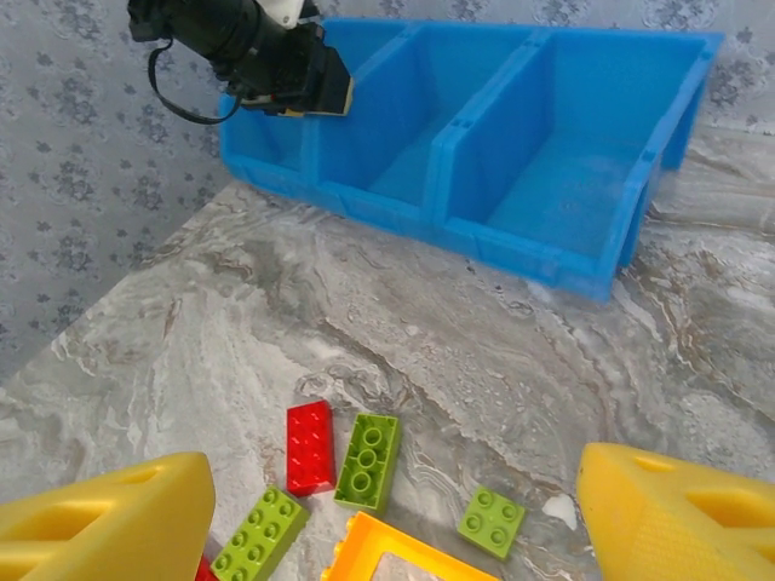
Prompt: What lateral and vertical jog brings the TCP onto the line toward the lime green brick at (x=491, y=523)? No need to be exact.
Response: 62 mm right, then 179 mm down.

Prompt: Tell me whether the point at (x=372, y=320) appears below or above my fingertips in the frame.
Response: Above.

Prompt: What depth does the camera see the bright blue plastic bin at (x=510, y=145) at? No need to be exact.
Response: 455 mm.

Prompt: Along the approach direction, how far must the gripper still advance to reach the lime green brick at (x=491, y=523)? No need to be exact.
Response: 129 mm.

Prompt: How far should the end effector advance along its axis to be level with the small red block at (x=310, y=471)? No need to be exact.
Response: 178 mm.

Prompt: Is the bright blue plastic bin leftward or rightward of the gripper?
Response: Right.

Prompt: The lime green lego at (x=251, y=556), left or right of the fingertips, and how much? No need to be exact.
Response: 91 mm left.

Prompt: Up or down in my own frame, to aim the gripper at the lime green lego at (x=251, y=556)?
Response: Down.

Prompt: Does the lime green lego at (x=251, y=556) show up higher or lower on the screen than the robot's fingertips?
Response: Lower.

